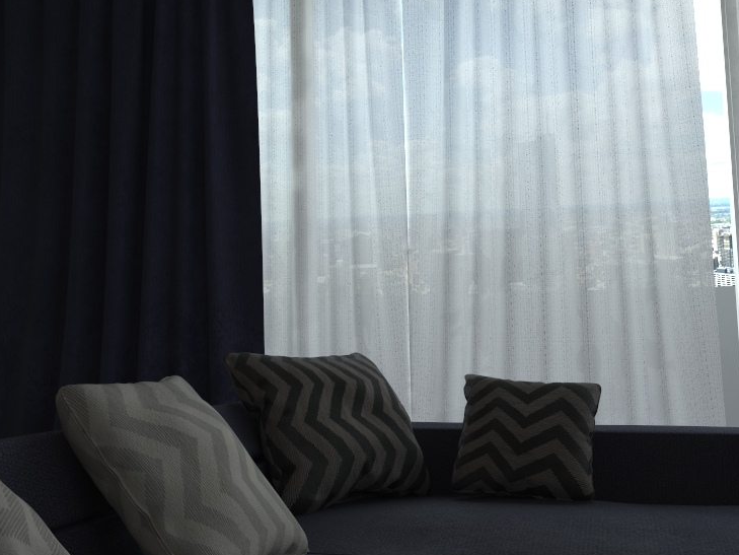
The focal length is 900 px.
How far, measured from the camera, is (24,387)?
386 centimetres

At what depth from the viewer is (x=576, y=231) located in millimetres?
3365

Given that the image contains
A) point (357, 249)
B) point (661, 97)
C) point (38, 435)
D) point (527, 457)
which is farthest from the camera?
point (357, 249)

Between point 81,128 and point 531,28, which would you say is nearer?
point 531,28

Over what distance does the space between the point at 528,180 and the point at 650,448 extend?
1.21 m

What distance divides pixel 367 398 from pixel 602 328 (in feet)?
3.72

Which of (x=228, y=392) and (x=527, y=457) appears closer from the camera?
(x=527, y=457)

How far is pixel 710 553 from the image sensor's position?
6.38 ft

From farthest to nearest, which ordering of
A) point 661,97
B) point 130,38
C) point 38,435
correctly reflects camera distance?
1. point 130,38
2. point 661,97
3. point 38,435

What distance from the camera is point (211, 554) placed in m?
1.54

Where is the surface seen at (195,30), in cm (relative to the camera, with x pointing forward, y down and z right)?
(383, -108, -76)

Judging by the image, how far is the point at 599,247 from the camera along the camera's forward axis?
340cm

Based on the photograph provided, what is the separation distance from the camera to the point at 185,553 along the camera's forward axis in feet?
4.98

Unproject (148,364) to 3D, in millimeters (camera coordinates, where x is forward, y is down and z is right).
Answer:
(3698, 362, -920)

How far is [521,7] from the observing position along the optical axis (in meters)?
3.53

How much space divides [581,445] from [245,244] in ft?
5.52

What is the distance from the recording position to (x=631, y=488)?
267cm

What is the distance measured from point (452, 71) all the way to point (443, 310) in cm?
93

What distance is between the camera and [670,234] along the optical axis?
333 cm

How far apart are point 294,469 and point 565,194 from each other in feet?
5.35

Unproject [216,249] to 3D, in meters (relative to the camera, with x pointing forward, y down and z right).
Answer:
(3.67, -0.12, -0.63)

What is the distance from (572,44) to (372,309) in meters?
1.28
